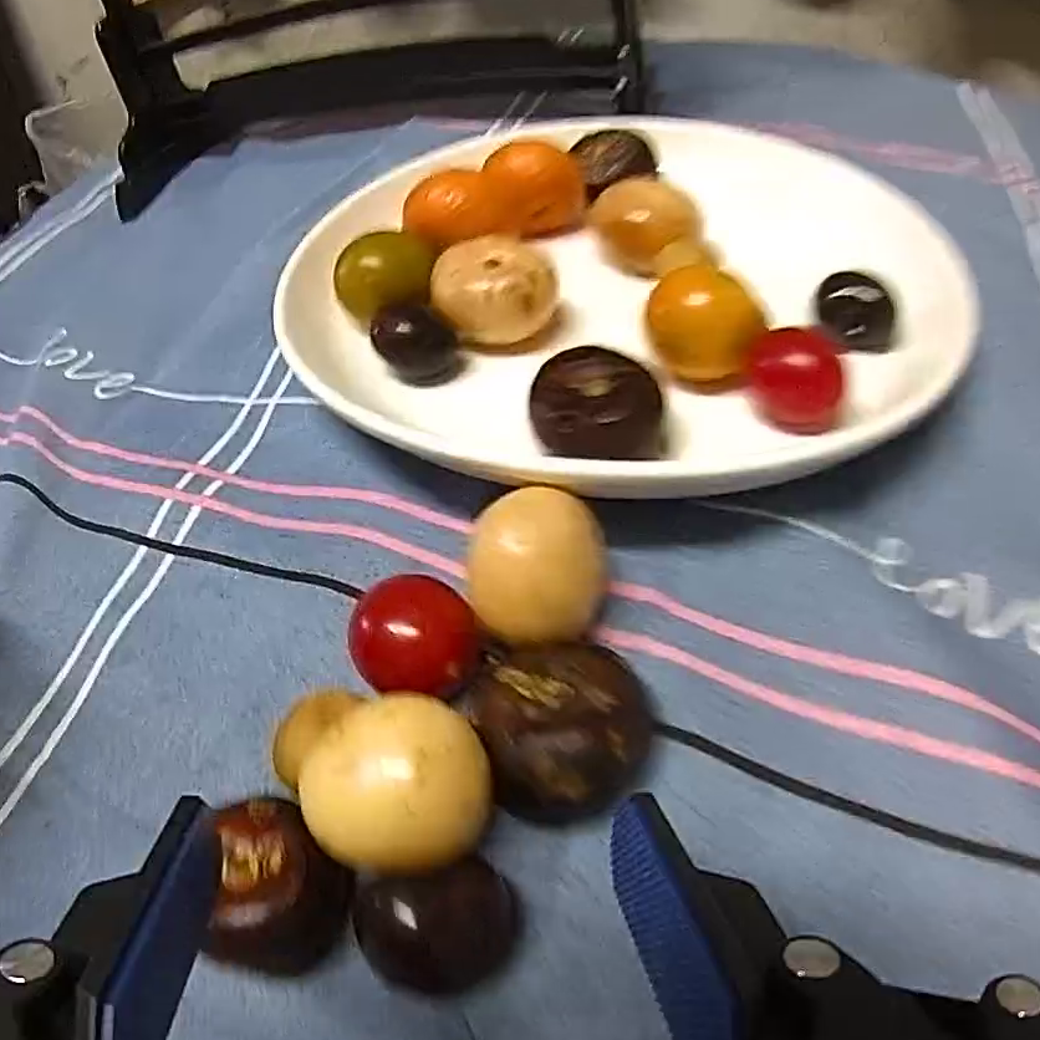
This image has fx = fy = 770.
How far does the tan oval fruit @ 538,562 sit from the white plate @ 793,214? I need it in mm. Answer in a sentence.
The estimated distance from the tan oval fruit @ 538,562 to the white plate @ 793,214 is 224 mm.
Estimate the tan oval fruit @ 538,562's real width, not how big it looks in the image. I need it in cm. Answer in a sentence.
To fit around the tan oval fruit @ 538,562, the fingers should spread 3.3 cm.
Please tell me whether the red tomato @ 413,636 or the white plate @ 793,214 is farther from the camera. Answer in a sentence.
Of the red tomato @ 413,636 and the white plate @ 793,214, the one sitting further away is the white plate.
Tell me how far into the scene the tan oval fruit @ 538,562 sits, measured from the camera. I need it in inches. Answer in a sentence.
The tan oval fruit @ 538,562 has a depth from the camera of 6.9 in.
